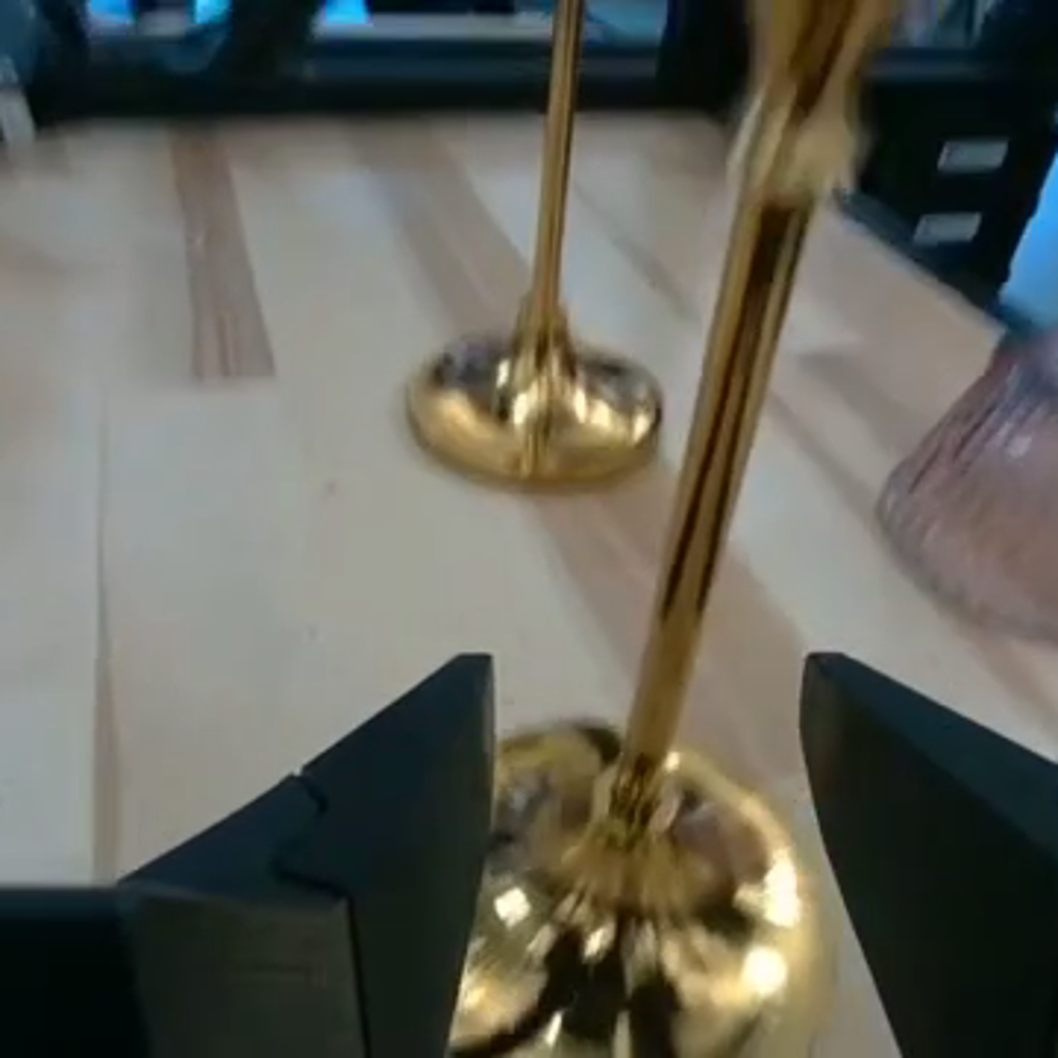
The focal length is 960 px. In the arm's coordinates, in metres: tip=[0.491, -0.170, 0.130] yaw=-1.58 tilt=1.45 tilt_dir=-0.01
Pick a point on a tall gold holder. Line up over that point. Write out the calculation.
Tall gold holder: at (650, 950)
Where the gripper would land: (655, 705)
Gap right in the image ≈ 0.002 m
Gap up in the image ≈ 0.003 m
Image right, in the arm's axes = (cos(yaw), sin(yaw)) = (cos(-1.58), sin(-1.58)) = (-0.009, -1.000)
Image up, in the arm's axes = (-sin(yaw), cos(yaw)) = (1.000, -0.009)
Move = gap right × image right + gap up × image up = 0.002 × (-0.009, -1.000) + 0.003 × (1.000, -0.009) = (0.003, -0.002) m
New position = tip + move = (0.491, -0.170) + (0.003, -0.002) = (0.494, -0.172) m
Length of the move = √(0.003² + (-0.002)²) = 0.004 m
Lined up already (within 0.02 m)? 0.004 < 0.02, so yes
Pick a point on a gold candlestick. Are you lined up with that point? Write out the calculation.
Gold candlestick: at (533, 409)
Where the gripper would land: (655, 705)
Gap right in the image ≈ -0.019 m
Gap up in the image ≈ 0.141 m
Image right, in the arm's axes = (cos(yaw), sin(yaw)) = (cos(-1.58), sin(-1.58)) = (-0.009, -1.000)
Image up, in the arm's axes = (-sin(yaw), cos(yaw)) = (1.000, -0.009)
Move = gap right × image right + gap up × image up = -0.019 × (-0.009, -1.000) + 0.141 × (1.000, -0.009) = (0.141, 0.018) m
New position = tip + move = (0.491, -0.170) + (0.141, 0.018) = (0.632, -0.152) m
Length of the move = √(0.141² + 0.018²) = 0.142 m
Lined up (within 0.02 m)? 0.142 ≥ 0.02, so no
